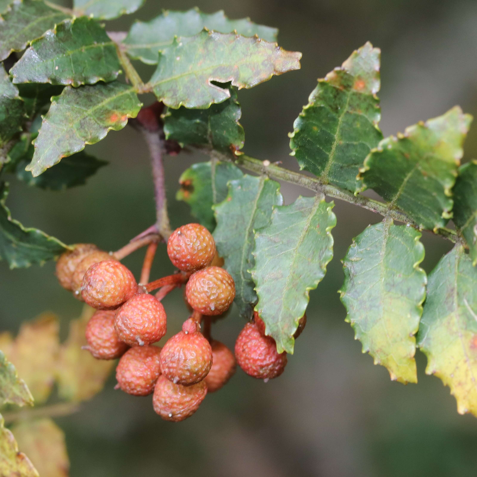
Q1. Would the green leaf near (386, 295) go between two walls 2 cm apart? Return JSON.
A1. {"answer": true}

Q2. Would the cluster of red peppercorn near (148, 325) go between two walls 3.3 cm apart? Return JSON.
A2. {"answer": true}

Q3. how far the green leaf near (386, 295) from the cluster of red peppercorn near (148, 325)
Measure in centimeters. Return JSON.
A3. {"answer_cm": 2.0}

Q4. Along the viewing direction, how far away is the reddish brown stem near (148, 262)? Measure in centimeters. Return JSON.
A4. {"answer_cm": 7.1}

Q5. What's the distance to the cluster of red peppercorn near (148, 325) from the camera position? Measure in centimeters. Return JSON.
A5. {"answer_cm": 6.2}

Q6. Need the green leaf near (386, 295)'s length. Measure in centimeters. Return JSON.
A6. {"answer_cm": 1.3}

